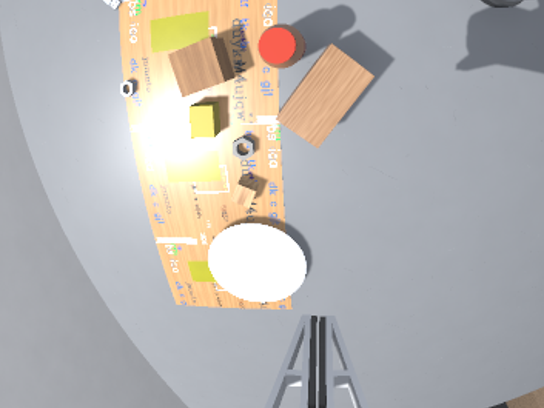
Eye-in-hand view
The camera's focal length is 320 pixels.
<question>How much farther off is the block at (324, 96) than the bottle at (281, 45)?
[A] 13.4 cm [B] 6.4 cm [C] 28.0 cm [D] 3.1 cm</question>
<answer>B</answer>
<question>From where the camera stands, is the point at (231, 244) or the nut at (239, 153) closer?
[A] the nut at (239, 153) [B] the point at (231, 244)</question>
<answer>A</answer>
<question>Who's closer to the camera, the cube at (201, 65) or the plate at (256, 262)?
[A] the cube [B] the plate</question>
<answer>A</answer>
<question>Seen from the camera, which is farther off, the point at (295, 3) or the point at (104, 80)?
[A] the point at (295, 3) [B] the point at (104, 80)</question>
<answer>B</answer>
<question>closer one? the point at (538, 46) / the point at (458, 401)
[A] the point at (538, 46) [B] the point at (458, 401)</question>
<answer>A</answer>
<question>What's the depth to the point at (50, 239)?
[A] 64.1 cm [B] 30.3 cm [C] 14.3 cm</question>
<answer>A</answer>
